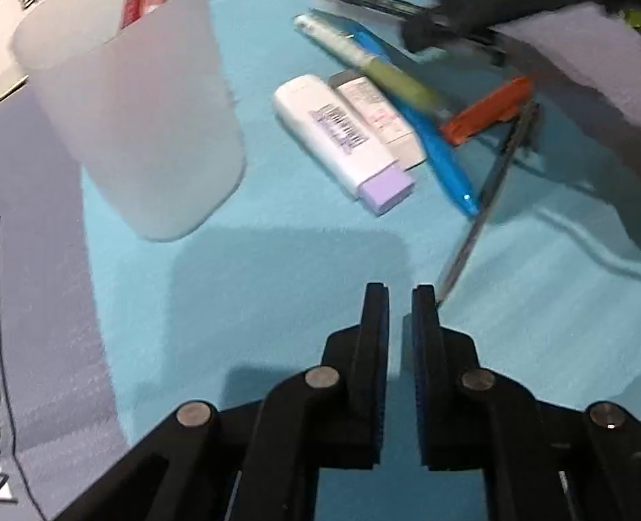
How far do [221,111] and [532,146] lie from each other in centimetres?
14.7

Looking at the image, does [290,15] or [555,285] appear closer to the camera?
[555,285]

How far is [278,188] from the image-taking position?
0.590ft

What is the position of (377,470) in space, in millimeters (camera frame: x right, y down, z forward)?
(15, 71, 126)

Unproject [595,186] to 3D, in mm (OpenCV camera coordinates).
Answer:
(131, -32, 166)

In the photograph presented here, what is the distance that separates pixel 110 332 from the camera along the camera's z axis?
155 millimetres

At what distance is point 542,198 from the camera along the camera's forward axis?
6.52 inches

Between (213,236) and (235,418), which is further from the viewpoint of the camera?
(213,236)

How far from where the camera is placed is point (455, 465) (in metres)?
0.073

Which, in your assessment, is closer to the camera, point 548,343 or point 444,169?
point 548,343

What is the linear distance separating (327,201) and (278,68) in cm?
9.6

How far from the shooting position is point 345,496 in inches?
4.84

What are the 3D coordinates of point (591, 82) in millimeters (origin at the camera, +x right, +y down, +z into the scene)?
(164, -106, 198)

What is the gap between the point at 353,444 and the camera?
7.3 cm

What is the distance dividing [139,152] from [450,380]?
11.5 cm

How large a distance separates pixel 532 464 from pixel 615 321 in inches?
4.54

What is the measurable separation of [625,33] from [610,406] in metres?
0.316

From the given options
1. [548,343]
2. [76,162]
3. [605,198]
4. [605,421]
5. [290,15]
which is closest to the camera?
[605,421]

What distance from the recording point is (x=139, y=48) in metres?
0.098

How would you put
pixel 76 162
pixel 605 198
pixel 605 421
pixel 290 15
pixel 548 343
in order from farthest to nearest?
1. pixel 290 15
2. pixel 76 162
3. pixel 605 198
4. pixel 548 343
5. pixel 605 421

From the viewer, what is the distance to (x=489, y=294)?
5.89 inches

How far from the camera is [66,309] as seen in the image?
0.527ft

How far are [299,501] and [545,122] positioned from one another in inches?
8.16
